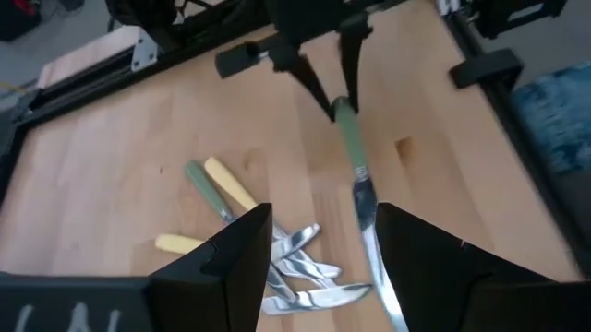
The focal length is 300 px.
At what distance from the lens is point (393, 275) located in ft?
0.302

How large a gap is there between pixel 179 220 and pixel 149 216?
0.051 meters

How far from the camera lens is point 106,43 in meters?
0.590

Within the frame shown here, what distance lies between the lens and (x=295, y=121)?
350 millimetres

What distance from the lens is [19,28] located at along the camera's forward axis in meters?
3.086

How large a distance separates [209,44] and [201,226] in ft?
0.938

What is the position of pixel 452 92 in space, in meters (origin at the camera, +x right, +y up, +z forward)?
(0.152, 0.075, 0.292)

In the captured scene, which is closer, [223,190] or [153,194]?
[223,190]

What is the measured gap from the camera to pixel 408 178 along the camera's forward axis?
0.901 ft

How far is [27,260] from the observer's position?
0.425m

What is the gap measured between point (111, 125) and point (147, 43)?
14.9 centimetres

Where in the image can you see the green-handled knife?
(359,174)

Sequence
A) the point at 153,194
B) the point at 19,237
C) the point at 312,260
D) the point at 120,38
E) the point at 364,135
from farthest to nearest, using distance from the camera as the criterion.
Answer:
1. the point at 120,38
2. the point at 19,237
3. the point at 153,194
4. the point at 364,135
5. the point at 312,260

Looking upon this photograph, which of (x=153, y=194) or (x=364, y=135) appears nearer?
(x=364, y=135)

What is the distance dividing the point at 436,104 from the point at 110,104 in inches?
20.05

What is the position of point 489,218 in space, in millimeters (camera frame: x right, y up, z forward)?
(154, -39, 238)

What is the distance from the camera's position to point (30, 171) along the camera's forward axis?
1.692ft

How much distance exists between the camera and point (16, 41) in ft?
10.309
